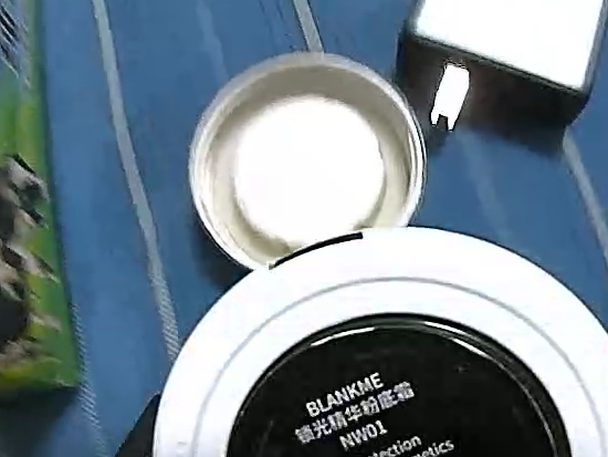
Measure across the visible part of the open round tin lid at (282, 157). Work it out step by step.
Actual span ≈ 6.7 cm
Edge pixels: (190, 185), (415, 118)
Apparent span = √((415 − 190)² + (185 − 118)²) = 235 px
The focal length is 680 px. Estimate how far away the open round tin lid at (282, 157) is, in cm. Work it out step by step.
Depth = focal length × actual span / apparent span = 680 × 6.7 / 235 = 19.4 cm
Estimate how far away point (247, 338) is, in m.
0.091
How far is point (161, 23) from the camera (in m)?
0.217
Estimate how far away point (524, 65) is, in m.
0.189
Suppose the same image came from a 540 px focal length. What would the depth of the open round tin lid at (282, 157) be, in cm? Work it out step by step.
Depth = focal length × actual span / apparent span = 540 × 6.7 / 235 = 15.4 cm
